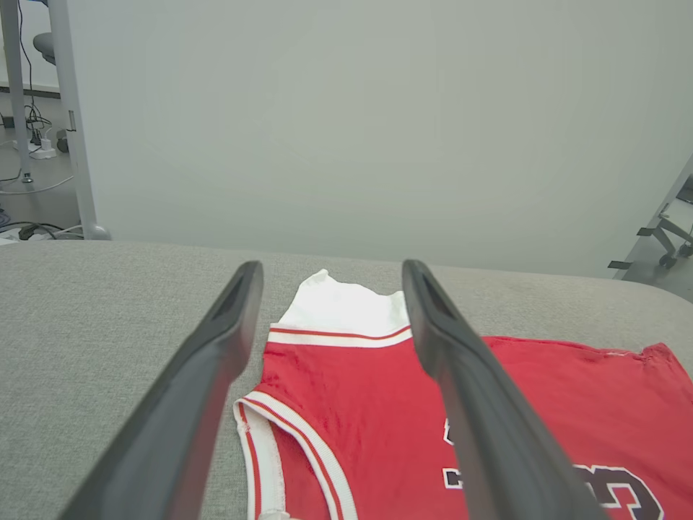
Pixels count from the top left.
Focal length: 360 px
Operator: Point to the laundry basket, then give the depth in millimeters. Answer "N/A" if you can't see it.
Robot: N/A
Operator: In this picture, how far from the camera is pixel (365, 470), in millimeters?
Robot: 235 mm.
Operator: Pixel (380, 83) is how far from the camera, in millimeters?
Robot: 574 mm.
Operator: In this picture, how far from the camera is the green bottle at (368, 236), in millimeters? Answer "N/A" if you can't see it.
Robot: N/A
